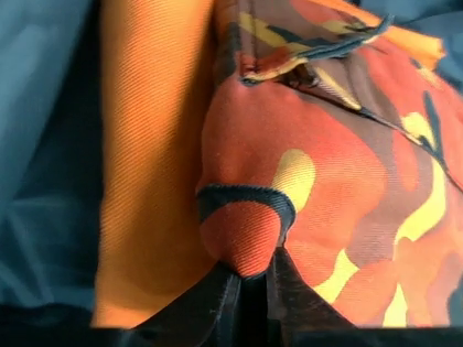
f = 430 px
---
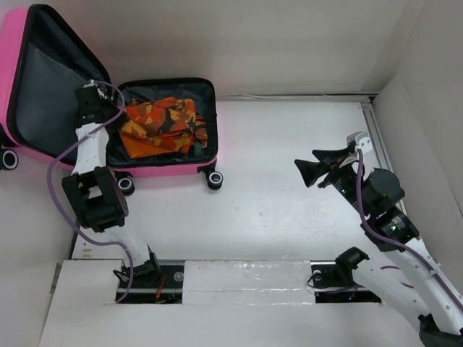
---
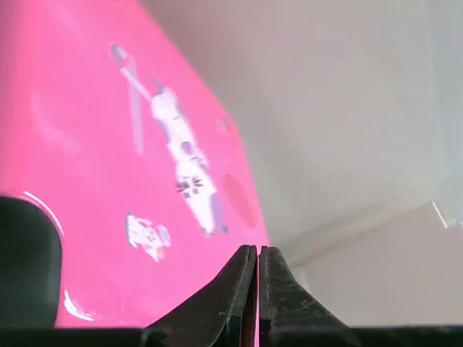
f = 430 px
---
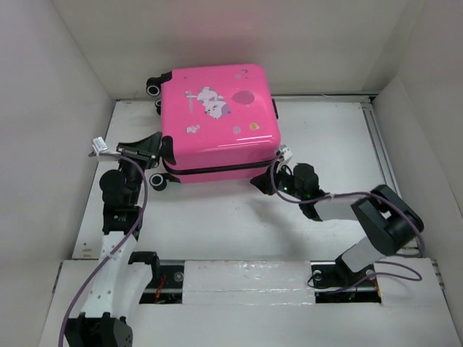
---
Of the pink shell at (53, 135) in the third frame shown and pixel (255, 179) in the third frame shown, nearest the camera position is the pink shell at (53, 135) in the third frame shown.
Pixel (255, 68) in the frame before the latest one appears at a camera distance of sixty-seven centimetres.
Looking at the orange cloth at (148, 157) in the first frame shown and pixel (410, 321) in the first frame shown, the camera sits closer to the orange cloth at (148, 157) in the first frame shown.
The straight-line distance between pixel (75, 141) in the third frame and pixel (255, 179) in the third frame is sixty-two centimetres.
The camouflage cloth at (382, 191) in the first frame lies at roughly eighteen centimetres from the camera.
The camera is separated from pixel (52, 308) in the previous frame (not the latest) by twenty centimetres.
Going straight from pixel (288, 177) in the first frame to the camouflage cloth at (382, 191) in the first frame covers six centimetres.
